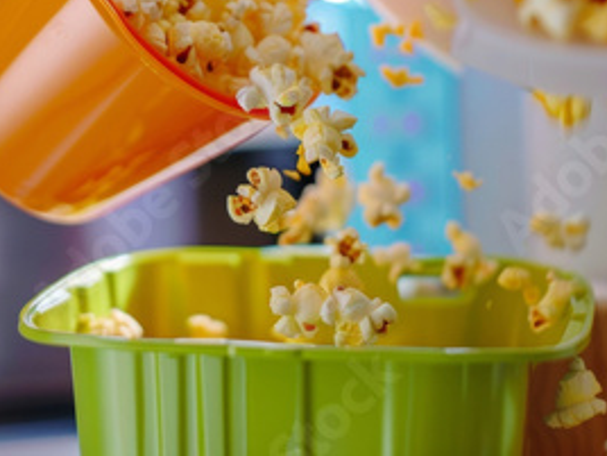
Euclidean distance the surface at (263, 26) to the green bowl rim at pixel (302, 350): 14.2 cm
the green bowl rim distance from viewpoint: 61.4 cm
the orange plastic bucket at pixel (71, 76)–the surface at (309, 305) distance: 12.2 cm
measured depth of the orange plastic bucket at pixel (71, 76): 65.8 cm
distance from camera to the surface at (98, 284): 73.7 cm
lens-to-surface at (263, 26) distance: 69.3 cm
measured depth of the surface at (420, 366): 61.3 cm
estimated depth of the surface at (309, 305): 66.0 cm
